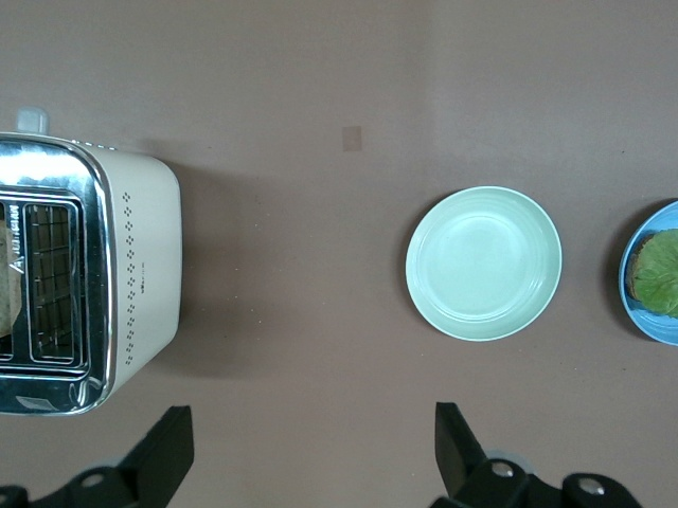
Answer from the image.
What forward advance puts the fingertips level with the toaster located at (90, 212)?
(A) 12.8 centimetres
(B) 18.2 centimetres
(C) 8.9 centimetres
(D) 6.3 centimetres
B
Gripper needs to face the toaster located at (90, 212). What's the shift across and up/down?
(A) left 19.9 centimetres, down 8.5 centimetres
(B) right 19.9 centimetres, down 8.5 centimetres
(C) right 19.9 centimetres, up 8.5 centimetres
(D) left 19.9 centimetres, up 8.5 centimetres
D
